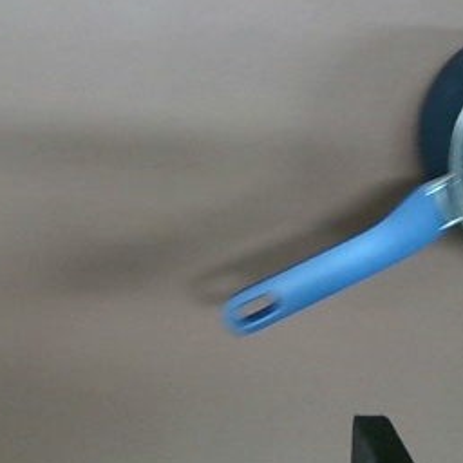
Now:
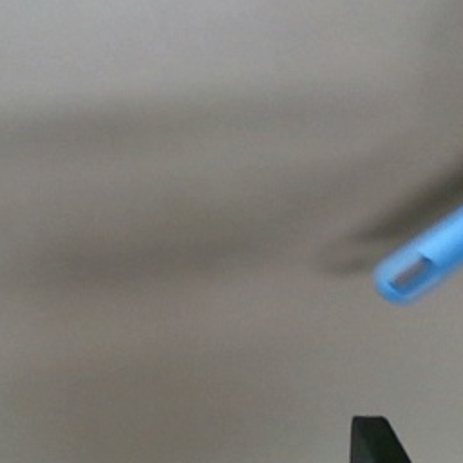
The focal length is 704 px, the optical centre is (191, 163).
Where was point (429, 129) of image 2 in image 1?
[310, 179]
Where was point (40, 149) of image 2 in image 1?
out of view
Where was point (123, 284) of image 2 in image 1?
[1, 284]
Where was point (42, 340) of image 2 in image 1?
out of view
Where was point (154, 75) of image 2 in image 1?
[56, 89]
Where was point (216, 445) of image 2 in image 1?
[71, 453]
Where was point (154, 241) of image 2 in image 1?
[36, 246]
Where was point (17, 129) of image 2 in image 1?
out of view
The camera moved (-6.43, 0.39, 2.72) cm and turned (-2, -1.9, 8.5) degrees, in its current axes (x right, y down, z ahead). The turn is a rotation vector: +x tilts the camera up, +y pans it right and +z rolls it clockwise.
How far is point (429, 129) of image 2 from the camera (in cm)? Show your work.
Same point in image 1: (310, 179)
Lens distortion: small
With the camera's turn undone = (310, 179) rotated by (2, 1.9, -8.5) degrees = (333, 135)
Disparity in x = 333 - 429 = -96 px
Pixels from centre = 333 - 191 = 142 px
Depth = (focal length * move right - pixels from centre * move ahead) / disparity = (704 * (-6.43) - 142 * 2.72) / (-96) = (-4526.72 - 386.24) / (-96) = -4912.96 / (-96) = 51.2 cm
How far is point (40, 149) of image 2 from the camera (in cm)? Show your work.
Same point in image 1: out of view, so can't triangulate
Estimated depth: about 48.9 cm
